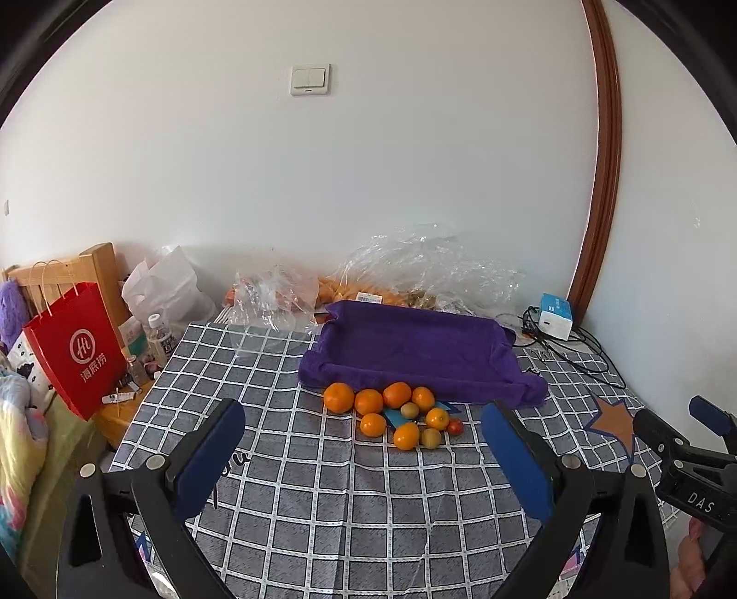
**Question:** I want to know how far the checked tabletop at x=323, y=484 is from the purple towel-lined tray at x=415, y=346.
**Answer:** roughly 0.308 m

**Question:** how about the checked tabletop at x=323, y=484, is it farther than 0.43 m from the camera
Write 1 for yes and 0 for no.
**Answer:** 0

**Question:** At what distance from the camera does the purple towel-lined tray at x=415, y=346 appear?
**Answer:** Estimated at 0.513 m.

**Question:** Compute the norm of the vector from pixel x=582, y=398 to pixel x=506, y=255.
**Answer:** Straight line: 0.412 m.

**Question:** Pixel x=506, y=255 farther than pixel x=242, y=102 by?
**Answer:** Something like 0.192 m.

